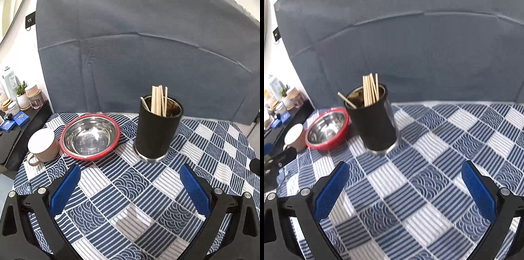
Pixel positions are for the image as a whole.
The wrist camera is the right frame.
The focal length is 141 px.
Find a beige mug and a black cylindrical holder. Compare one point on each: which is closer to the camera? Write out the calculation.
Beige mug: pixel (294, 138), depth: about 39.3 cm
Black cylindrical holder: pixel (375, 126), depth: about 32.2 cm
Comparison: 32.2 < 39.3
Answer: black cylindrical holder
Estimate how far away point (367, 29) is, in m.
0.339
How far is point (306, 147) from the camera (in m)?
0.441
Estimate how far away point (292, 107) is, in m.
0.559
